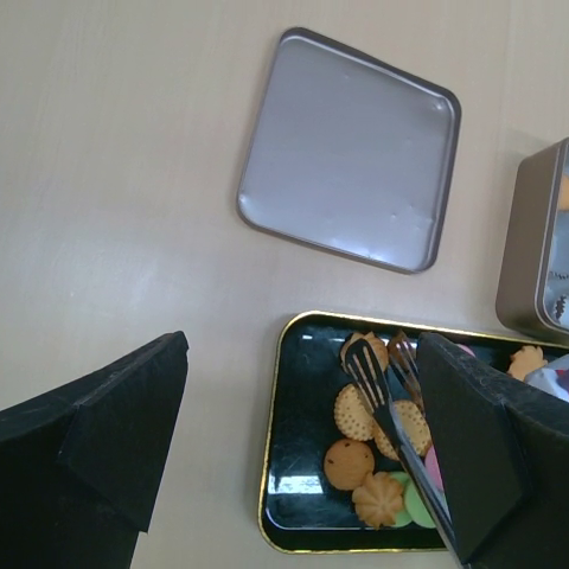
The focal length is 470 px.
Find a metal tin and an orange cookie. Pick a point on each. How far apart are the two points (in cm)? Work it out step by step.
Metal tin: pixel (346, 174), depth ≈ 41.4 cm
Orange cookie: pixel (349, 459), depth ≈ 37.6 cm
Gap in the image plane ≈ 24.0 cm
Depth gap = 41.4 - 37.6 = 3.8 cm
Straight-line distance = √(gap in the image plane² + depth gap²) = √(24.0² + 3.8²) = 24.3 cm
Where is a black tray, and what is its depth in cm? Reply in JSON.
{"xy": [307, 516], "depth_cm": 36.9}
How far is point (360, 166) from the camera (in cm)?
41.9
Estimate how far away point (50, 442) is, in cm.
7.4
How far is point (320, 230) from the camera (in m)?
0.400
